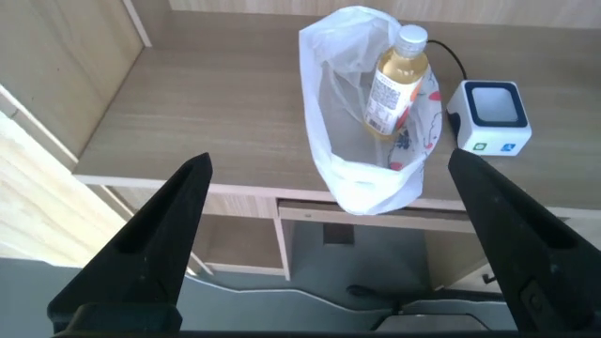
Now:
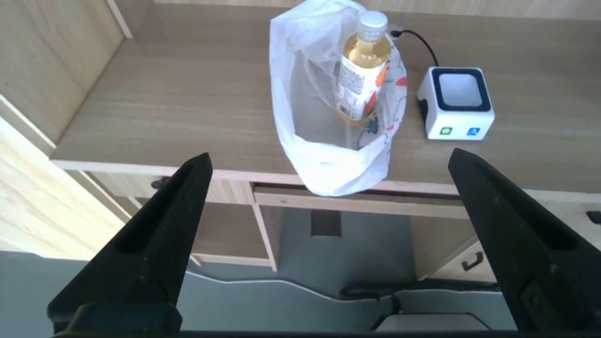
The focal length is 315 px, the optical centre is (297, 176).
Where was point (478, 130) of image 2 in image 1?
[513, 146]
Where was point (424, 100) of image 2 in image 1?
[456, 114]
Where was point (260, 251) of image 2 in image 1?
[275, 261]
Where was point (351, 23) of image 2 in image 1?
[380, 34]
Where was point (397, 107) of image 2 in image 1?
[433, 123]
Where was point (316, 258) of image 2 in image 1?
[330, 267]
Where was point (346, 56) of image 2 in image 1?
[381, 71]
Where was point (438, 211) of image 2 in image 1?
[466, 227]
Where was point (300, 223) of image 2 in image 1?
[312, 235]
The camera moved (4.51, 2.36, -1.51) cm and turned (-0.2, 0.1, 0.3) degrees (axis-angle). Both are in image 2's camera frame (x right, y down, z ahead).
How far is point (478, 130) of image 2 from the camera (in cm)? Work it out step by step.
Same point in image 1: (513, 146)
Lens distortion: small
Corrected for the turn = (513, 146) rotated by (0.2, -0.1, -0.3) degrees = (512, 144)
Parallax in x = 512 - 478 = 34 px
Pixels from centre = 512 - 297 = 215 px
Depth = (focal length · move right - pixels from centre · move ahead) / parallax = (315 · 4.51 - 215 · (-1.51)) / 34 = (1420.65 - (-324.65)) / 34 = 1745.3 / 34 = 51.3 cm
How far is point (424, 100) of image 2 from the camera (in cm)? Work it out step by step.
Same point in image 1: (456, 114)
Lens distortion: small
Corrected for the turn = (456, 114) rotated by (0.2, -0.1, -0.3) degrees = (455, 112)
Parallax in x = 455 - 424 = 31 px
Pixels from centre = 455 - 297 = 158 px
Depth = (focal length · move right - pixels from centre · move ahead) / parallax = (315 · 4.51 - 158 · (-1.51)) / 31 = (1420.65 - (-238.58)) / 31 = 1659.23 / 31 = 53.5 cm
